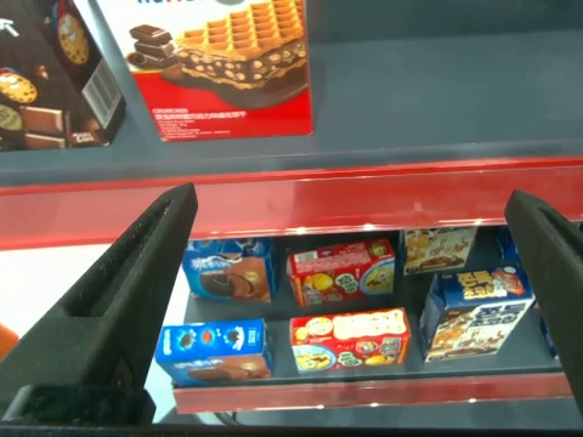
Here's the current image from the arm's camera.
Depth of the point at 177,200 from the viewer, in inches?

4.5

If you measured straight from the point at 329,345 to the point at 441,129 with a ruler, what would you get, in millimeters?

325

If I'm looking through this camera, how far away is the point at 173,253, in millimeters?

111

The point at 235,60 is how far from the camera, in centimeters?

20.5

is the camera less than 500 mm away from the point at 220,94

yes

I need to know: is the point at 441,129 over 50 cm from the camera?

no

